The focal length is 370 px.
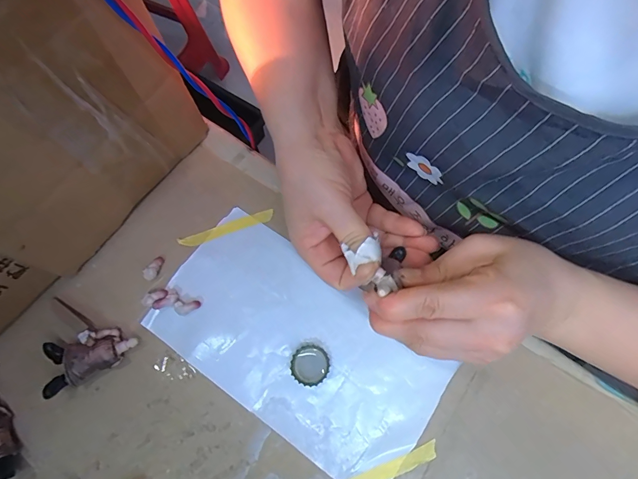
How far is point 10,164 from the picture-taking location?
0.212m

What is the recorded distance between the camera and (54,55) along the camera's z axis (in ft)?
0.659

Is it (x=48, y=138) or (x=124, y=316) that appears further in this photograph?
(x=124, y=316)

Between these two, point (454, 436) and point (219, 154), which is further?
point (219, 154)

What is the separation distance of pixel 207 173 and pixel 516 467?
332 mm

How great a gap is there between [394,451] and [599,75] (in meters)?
0.252

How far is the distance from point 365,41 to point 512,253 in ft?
0.562

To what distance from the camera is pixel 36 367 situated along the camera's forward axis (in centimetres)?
28.0

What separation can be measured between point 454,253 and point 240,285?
16.5 cm

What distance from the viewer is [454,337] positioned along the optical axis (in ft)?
0.686

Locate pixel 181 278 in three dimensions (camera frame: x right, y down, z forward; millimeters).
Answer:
(-112, 31, 299)

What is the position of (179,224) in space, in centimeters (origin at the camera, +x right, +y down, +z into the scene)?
(-12.0, -1.3, 31.6)

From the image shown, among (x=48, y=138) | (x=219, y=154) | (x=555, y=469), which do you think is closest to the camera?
(x=48, y=138)

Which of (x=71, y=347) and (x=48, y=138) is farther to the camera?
(x=71, y=347)

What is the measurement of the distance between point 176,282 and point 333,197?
0.154m

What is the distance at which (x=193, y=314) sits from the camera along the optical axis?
0.946ft

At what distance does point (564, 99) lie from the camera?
0.624ft

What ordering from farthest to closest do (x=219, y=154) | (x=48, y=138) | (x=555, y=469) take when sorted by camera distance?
(x=219, y=154), (x=555, y=469), (x=48, y=138)

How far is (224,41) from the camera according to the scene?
1364 mm

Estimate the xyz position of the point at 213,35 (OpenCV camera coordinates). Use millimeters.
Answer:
(-382, -739, 1327)

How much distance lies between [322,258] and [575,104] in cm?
17.0

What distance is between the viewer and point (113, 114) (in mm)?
252

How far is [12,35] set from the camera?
181 mm
